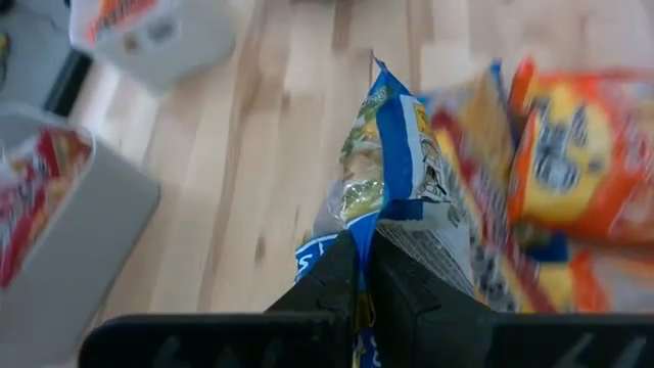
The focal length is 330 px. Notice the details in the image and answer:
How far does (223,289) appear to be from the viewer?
0.262 metres

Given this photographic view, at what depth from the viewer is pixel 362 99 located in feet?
0.977

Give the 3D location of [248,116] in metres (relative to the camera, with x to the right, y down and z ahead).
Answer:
(-0.079, -0.069, 0.322)

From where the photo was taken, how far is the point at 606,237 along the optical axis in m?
0.191

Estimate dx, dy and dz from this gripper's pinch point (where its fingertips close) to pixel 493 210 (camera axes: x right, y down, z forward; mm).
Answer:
(78, -7, 68)

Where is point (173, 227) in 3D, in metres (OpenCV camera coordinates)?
(-0.140, 0.036, 0.294)

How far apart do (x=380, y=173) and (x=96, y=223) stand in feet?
0.815

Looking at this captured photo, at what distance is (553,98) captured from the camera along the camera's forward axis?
23.1 centimetres

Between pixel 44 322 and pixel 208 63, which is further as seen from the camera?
pixel 208 63

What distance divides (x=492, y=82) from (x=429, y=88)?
0.203 ft

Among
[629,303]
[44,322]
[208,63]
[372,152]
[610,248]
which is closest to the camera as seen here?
[372,152]

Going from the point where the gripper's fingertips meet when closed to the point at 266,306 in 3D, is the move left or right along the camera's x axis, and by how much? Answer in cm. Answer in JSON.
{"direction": "left", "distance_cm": 5.8}

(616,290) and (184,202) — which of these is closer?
(616,290)

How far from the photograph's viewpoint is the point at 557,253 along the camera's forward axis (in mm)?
201

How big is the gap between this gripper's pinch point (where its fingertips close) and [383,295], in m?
0.033

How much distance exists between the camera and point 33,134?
28.8 cm

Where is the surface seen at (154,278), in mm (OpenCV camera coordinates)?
(-149, 78, 280)

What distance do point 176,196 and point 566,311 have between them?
30.3 cm

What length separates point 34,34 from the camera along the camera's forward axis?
2022 millimetres

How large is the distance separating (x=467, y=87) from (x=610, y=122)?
8.8 cm

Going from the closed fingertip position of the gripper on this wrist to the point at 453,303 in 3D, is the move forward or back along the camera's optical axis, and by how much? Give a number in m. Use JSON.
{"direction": "back", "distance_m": 0.049}

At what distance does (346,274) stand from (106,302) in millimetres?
297

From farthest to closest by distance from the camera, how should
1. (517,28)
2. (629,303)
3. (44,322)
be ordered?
(517,28), (44,322), (629,303)

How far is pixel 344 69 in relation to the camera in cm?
31.6

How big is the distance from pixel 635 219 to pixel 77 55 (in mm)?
561

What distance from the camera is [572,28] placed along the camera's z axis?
10.82 inches

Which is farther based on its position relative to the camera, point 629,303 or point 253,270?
point 253,270
